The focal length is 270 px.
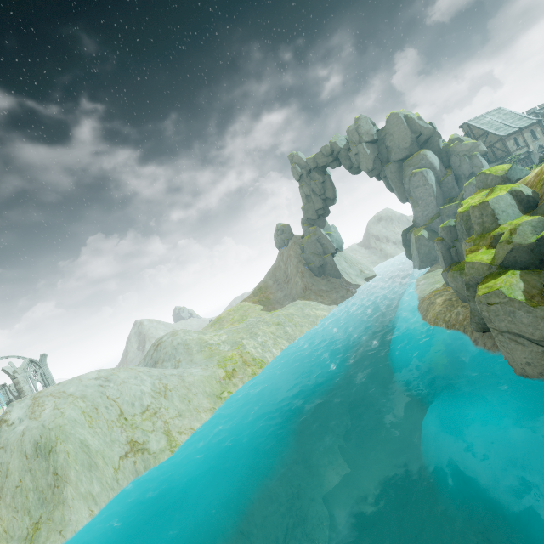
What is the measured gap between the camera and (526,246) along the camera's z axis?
1270 centimetres

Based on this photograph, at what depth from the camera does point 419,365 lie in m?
21.6

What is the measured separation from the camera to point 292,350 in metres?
34.9

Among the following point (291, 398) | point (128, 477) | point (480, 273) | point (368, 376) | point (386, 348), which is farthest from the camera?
point (386, 348)

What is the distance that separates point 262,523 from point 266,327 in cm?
2187

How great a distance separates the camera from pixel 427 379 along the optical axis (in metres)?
20.4

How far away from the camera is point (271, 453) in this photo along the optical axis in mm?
21484

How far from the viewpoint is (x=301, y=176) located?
5669cm

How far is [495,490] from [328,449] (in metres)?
12.1

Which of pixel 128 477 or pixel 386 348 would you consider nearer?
pixel 128 477

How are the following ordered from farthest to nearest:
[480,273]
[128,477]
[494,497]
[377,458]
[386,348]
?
[386,348] > [377,458] > [128,477] > [480,273] > [494,497]

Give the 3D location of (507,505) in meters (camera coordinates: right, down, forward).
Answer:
(9.59, 9.52, 11.09)

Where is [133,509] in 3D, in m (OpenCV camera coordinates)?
(-9.66, 16.61, 19.02)

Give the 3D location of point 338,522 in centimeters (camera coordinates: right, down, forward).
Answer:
(402, 1508, 1639)

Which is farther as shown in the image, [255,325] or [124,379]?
[255,325]

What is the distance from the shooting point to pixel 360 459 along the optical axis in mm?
21891

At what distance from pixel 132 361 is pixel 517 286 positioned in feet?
263

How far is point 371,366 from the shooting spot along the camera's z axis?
33.5 meters

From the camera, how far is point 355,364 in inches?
1294

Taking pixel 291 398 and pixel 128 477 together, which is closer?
pixel 128 477

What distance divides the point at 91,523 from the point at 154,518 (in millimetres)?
3774

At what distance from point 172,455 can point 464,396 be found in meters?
20.5

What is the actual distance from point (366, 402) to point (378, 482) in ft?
26.1
